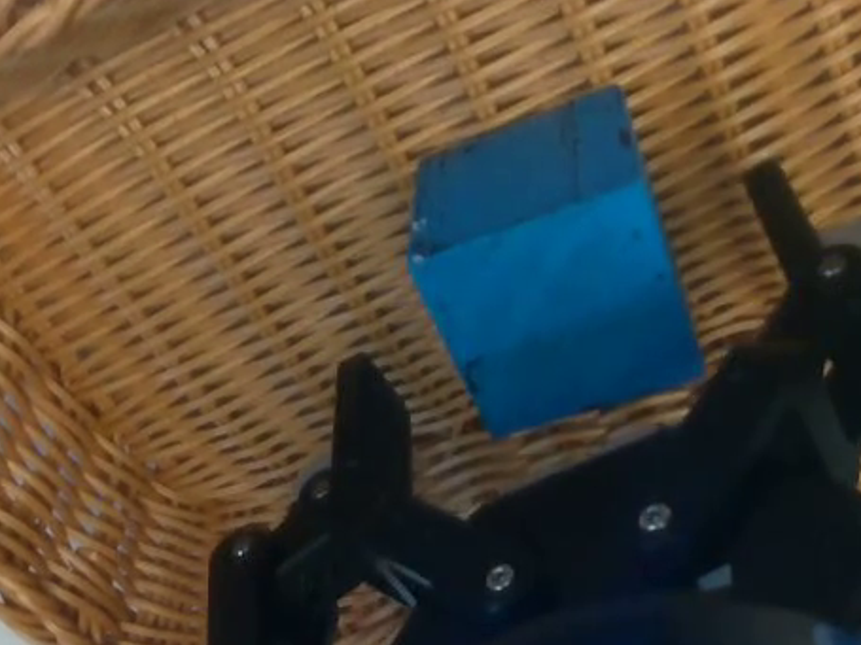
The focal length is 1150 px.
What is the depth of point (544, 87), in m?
0.261
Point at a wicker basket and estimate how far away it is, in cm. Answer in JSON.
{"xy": [42, 313], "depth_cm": 30.1}
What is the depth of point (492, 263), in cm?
23.0
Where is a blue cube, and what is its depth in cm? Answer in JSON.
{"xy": [557, 267], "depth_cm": 23.0}
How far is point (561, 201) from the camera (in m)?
0.225
